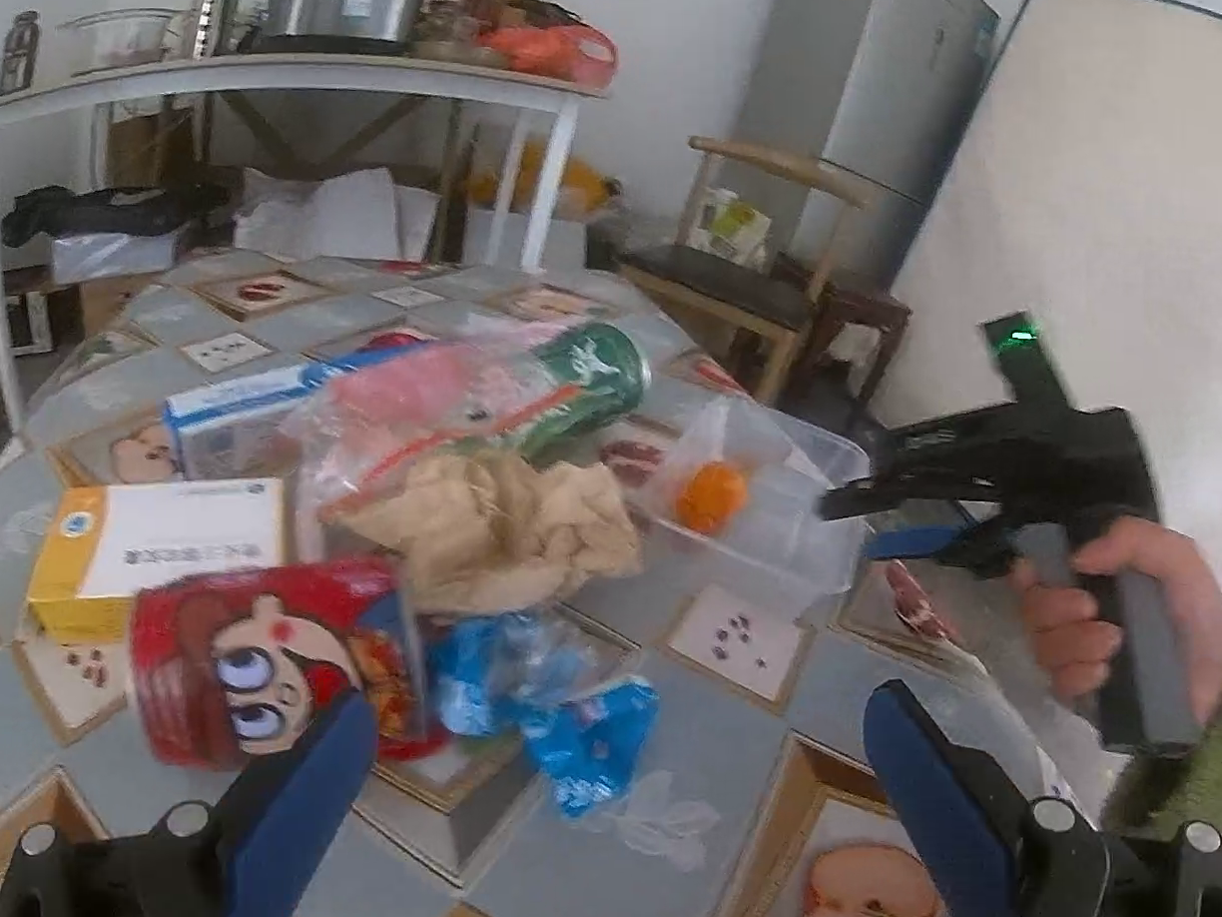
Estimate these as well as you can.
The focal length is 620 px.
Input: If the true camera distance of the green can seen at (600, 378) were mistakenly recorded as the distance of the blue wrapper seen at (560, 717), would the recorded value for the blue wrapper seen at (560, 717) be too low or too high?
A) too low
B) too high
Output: B
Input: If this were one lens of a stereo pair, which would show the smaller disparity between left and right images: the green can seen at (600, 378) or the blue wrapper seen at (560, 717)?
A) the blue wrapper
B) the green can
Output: B
